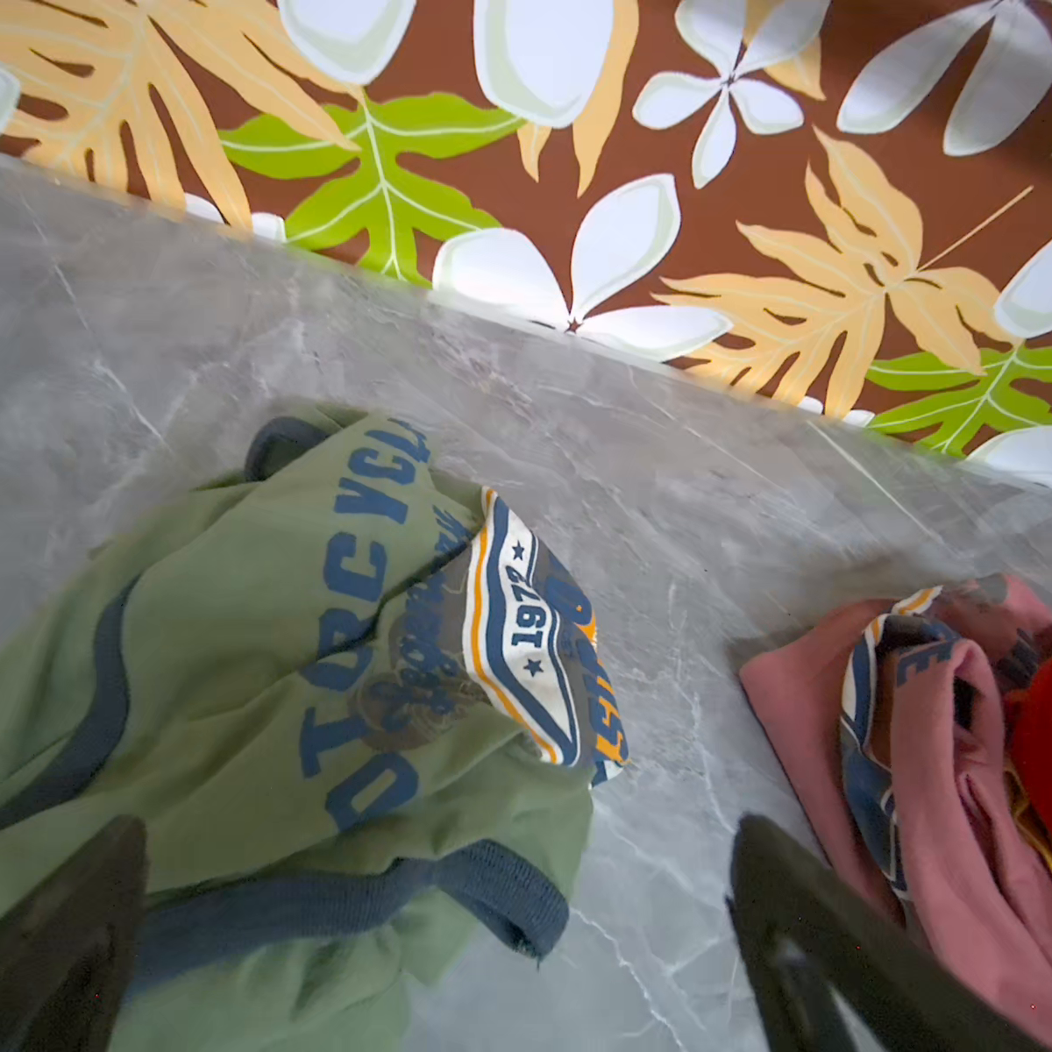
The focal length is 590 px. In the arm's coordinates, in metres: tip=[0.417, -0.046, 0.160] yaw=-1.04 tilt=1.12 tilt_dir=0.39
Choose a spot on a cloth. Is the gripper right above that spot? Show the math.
Cloth: at (309, 677)
Spot straight below the gripper: (350, 911)
Gap right in the image ≈ -0.017 m
Gap up in the image ≈ 0.058 m
Image right, in the arm's axes = (cos(yaw), sin(yaw)) = (cos(-1.04), sin(-1.04)) = (0.506, -0.862)
Image up, in the arm's axes = (-sin(yaw), cos(yaw)) = (0.862, 0.506)
Move = gap right · image right + gap up · image up = -0.017 · (0.506, -0.862) + 0.058 · (0.862, 0.506) = (0.041, 0.044) m
Goal = tip + move = (0.417, -0.046) + (0.041, 0.044) = (0.458, -0.002) m
Length of the move = √(0.041² + 0.044²) = 0.060 m
Lined up (within 0.02 m)? 0.060 ≥ 0.02, so no
